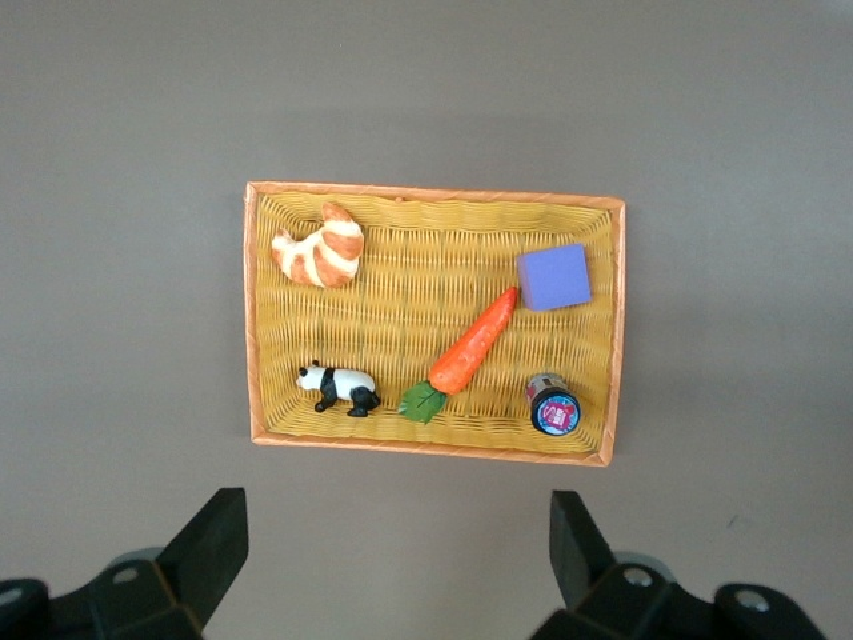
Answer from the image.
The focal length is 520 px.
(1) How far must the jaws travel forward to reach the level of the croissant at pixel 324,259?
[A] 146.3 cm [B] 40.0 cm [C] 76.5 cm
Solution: [B] 40.0 cm
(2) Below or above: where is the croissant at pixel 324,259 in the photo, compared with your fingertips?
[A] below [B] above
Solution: [B] above
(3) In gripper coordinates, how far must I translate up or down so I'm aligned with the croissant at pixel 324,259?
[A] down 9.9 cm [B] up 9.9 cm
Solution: [B] up 9.9 cm
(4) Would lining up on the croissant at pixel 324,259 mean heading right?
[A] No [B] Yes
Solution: [A] No
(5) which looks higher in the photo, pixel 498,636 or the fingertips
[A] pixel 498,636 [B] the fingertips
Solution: [B] the fingertips
